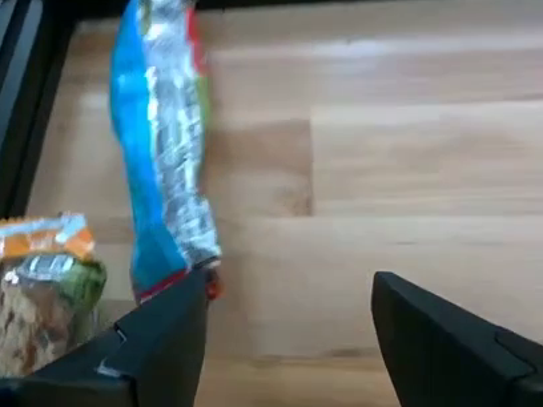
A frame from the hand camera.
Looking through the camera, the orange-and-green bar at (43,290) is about 0.113 m away.
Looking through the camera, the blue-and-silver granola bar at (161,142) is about 0.131 m away.
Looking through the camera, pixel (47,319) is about 0.110 m away.
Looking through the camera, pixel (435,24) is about 0.174 m away.
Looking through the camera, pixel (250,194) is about 0.147 m away.
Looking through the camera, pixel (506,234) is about 0.136 m away.
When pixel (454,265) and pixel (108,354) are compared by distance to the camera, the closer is pixel (108,354).
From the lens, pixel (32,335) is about 0.108 m away.
